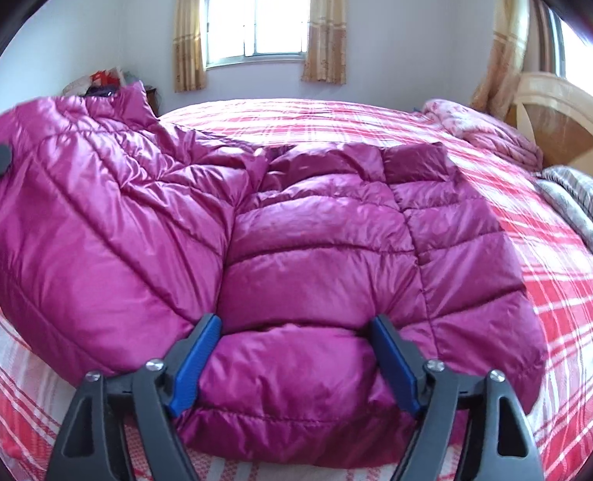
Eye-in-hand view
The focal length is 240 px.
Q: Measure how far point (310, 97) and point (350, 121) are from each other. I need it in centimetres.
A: 147
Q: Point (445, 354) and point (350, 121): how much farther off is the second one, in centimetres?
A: 51
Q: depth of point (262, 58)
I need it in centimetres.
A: 162
